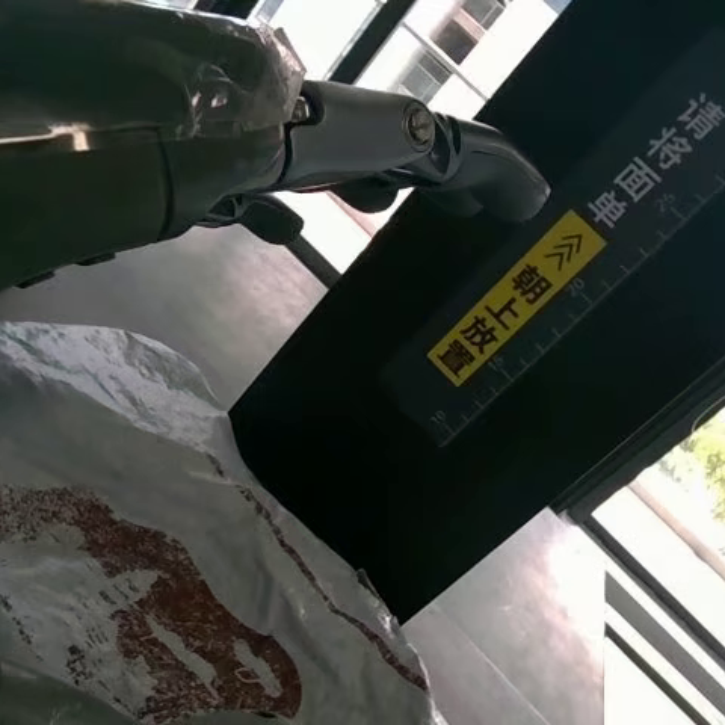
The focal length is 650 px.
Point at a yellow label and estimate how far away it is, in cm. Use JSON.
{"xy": [568, 245], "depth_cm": 25.1}
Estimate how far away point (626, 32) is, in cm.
23.3
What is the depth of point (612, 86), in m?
0.24
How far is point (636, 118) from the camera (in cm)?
23.6
